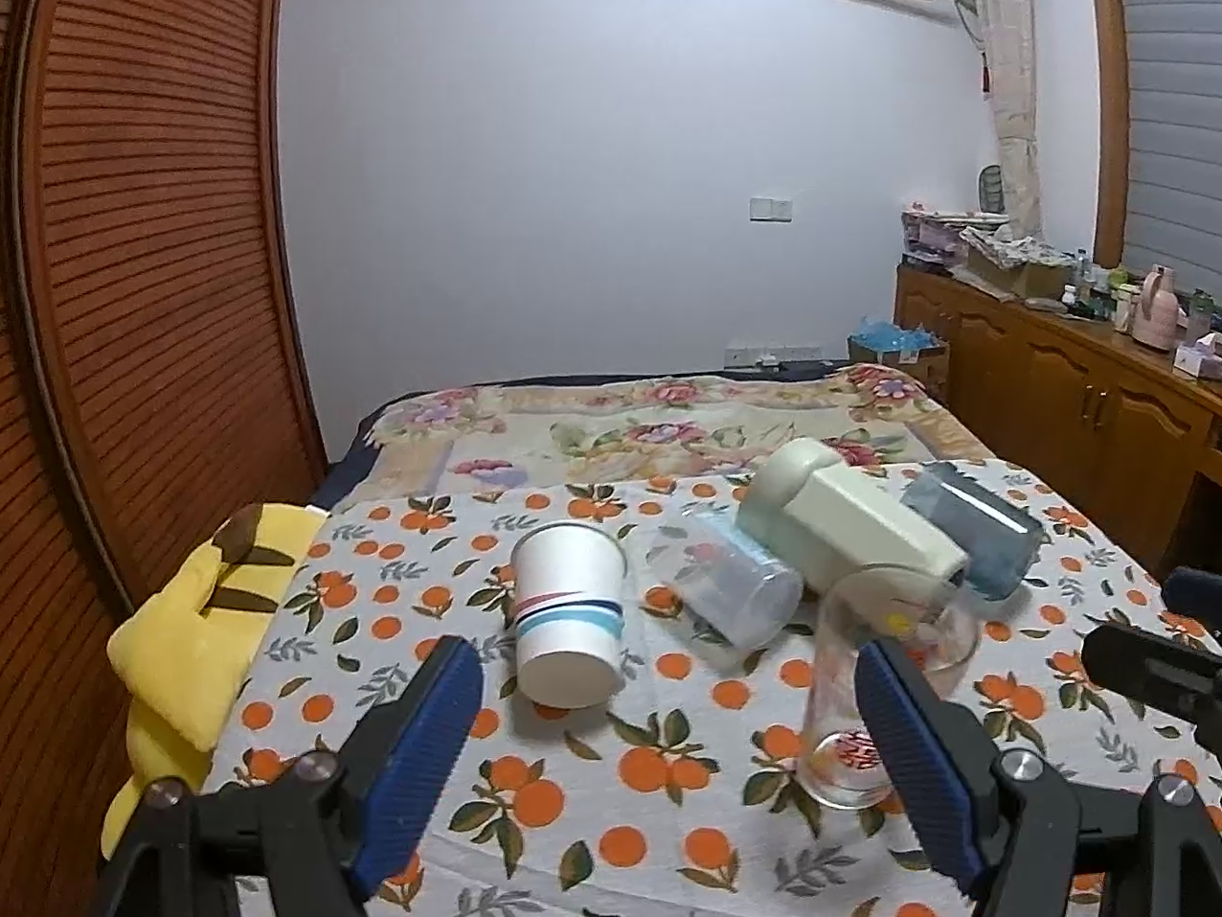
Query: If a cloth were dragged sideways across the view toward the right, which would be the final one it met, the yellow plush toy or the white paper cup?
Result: the white paper cup
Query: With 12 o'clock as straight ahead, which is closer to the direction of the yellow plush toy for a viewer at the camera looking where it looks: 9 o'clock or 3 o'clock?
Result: 9 o'clock
